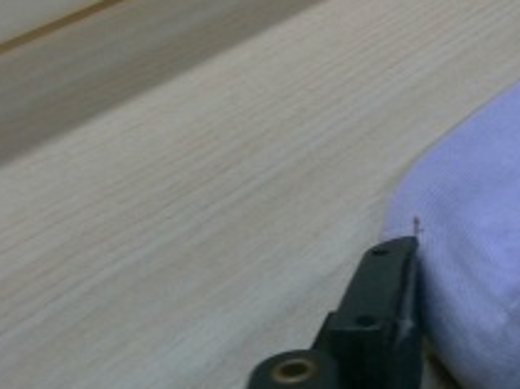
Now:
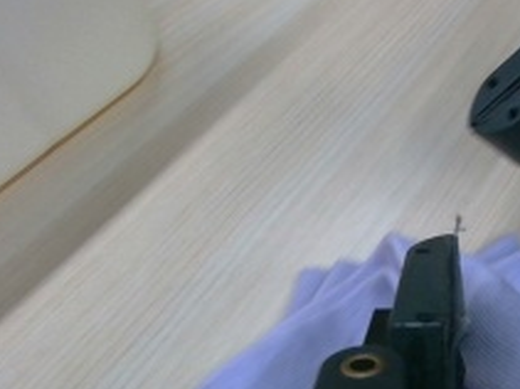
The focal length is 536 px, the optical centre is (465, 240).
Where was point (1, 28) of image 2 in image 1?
out of view
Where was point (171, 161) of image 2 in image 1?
out of view
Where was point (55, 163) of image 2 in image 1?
out of view
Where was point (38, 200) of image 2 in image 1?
out of view
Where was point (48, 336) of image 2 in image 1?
out of view
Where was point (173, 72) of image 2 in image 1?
out of view
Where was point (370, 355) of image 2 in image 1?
on the gripper
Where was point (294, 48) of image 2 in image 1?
out of view
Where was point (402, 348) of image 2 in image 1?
on the gripper
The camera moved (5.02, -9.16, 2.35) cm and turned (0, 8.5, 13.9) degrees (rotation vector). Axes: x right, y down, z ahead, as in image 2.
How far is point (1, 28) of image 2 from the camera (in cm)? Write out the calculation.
In image 1: out of view, so can't triangulate
Depth by eye ~ 12.4 cm
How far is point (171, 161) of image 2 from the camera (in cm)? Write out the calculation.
In image 1: out of view, so can't triangulate
Depth by eye ~ 16.4 cm
